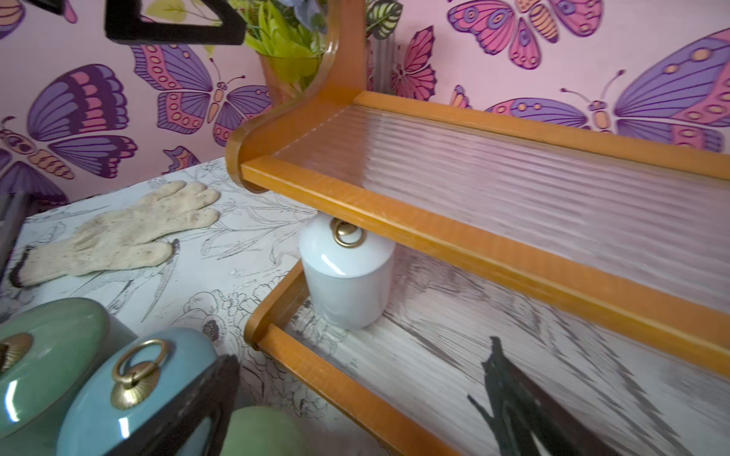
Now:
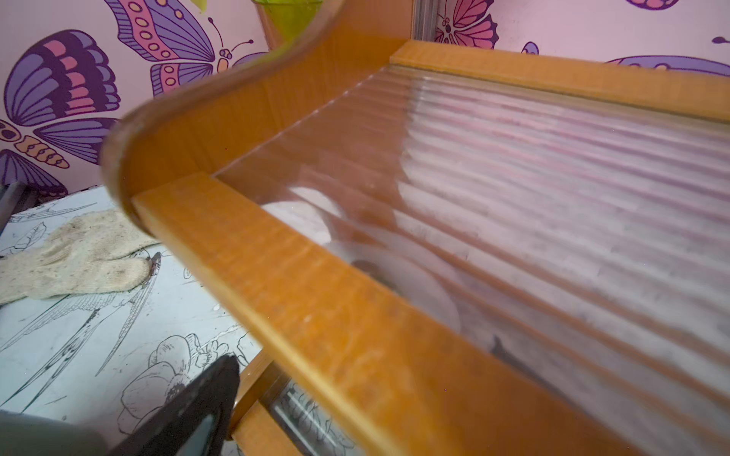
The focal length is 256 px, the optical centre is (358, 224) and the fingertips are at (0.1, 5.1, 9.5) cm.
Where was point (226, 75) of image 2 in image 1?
[279, 108]
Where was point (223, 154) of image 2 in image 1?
[274, 147]
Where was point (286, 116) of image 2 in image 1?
[300, 131]
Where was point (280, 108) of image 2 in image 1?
[298, 126]
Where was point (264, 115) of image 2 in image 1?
[291, 129]
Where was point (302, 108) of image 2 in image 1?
[308, 127]
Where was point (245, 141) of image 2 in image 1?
[283, 142]
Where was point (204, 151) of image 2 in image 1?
[267, 145]
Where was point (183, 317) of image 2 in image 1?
[206, 280]
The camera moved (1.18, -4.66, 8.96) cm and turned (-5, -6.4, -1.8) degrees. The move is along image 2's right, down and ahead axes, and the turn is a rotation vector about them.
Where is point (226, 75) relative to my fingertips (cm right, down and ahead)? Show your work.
Match in image 1: (279, 108)
Lens distortion: small
With the camera's turn undone = (279, 108) rotated by (5, 6.4, 1.8) degrees = (311, 82)
Disparity in x = 311 − 226 = 85 px
Pixels from centre = 311 − 358 = -47 px
Depth = (focal length × move right − pixels from centre × move ahead) / disparity = (256 × 1.18 − (-47) × 8.96) / 85 = (302.08 − (-421.12)) / 85 = 723.2 / 85 = 8.5 cm
Right of the camera ≈ -4.4 cm
Down from the camera ≈ -4.6 cm
From the fingertips = (right, down, depth) − fingertips = (-4.4, -4.6, 8.5) − (0.1, 5.1, 9.5) = (-4.5, -9.7, -1.0) cm
Is that point where the fingertips would close? no
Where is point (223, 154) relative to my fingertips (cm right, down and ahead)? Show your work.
Match in image 1: (274, 147)
Lens distortion: small
With the camera's turn undone = (274, 147) rotated by (5, 6.4, 1.8) degrees = (305, 122)
Disparity in x = 305 − 223 = 82 px
Pixels from centre = 305 − 358 = -53 px
Depth = (focal length × move right − pixels from centre × move ahead) / disparity = (256 × 1.18 − (-53) × 8.96) / 82 = (302.08 − (-474.88)) / 82 = 776.96 / 82 = 9.5 cm
Right of the camera ≈ -5.0 cm
Down from the camera ≈ -2.4 cm
From the fingertips = (right, down, depth) − fingertips = (-5.0, -2.4, 9.5) − (0.1, 5.1, 9.5) = (-5.1, -7.5, 0.0) cm
Is that point where the fingertips would close? no
